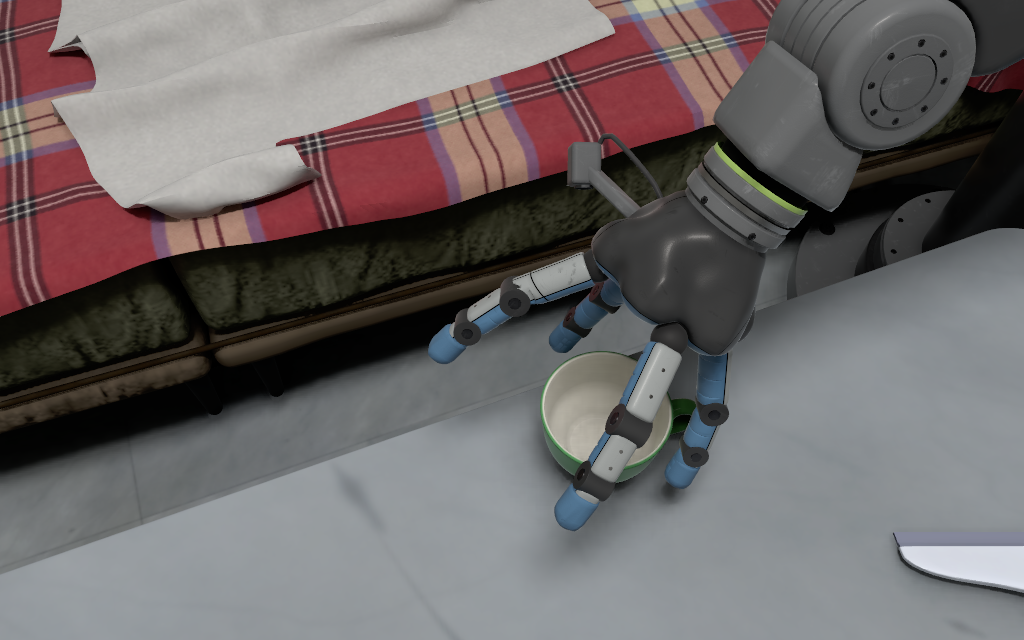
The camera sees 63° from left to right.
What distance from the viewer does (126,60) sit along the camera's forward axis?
3.096ft

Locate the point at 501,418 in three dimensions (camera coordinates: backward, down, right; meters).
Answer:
(-0.610, 0.072, -0.008)

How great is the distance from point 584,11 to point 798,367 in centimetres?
58.3

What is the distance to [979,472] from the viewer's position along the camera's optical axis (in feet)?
1.94

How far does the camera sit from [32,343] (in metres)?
0.87

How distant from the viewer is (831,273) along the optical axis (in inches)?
51.40

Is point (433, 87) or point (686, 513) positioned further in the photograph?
point (433, 87)

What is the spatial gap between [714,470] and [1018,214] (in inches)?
27.13

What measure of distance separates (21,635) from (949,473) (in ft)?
2.07

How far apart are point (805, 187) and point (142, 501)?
1024 millimetres

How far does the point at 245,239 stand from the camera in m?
0.83

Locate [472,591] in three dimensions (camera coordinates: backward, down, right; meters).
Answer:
(-0.541, 0.177, -0.026)

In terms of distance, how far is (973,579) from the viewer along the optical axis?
0.54 metres

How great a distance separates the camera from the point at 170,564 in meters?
0.55

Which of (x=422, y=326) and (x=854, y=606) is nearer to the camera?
(x=854, y=606)

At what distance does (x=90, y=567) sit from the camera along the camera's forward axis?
0.55 m

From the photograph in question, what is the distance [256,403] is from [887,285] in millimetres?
881

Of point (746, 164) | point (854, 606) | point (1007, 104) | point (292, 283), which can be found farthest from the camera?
point (1007, 104)

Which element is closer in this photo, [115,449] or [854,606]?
[854,606]

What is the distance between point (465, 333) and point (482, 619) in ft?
0.63

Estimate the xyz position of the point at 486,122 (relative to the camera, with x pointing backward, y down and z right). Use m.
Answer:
(-0.919, -0.219, -0.028)

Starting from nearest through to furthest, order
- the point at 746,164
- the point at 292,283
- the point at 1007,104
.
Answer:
1. the point at 746,164
2. the point at 292,283
3. the point at 1007,104

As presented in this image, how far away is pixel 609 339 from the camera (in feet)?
4.22
